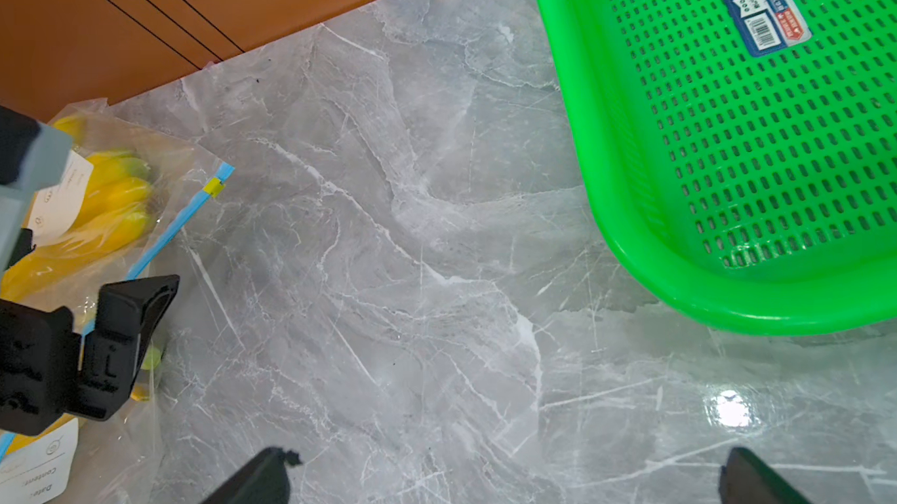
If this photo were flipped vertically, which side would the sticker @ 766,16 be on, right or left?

Right.

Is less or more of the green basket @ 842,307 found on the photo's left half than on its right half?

Less.

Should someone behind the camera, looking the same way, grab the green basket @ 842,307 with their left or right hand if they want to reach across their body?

Left.

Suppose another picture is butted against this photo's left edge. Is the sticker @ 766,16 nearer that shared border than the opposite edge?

No.

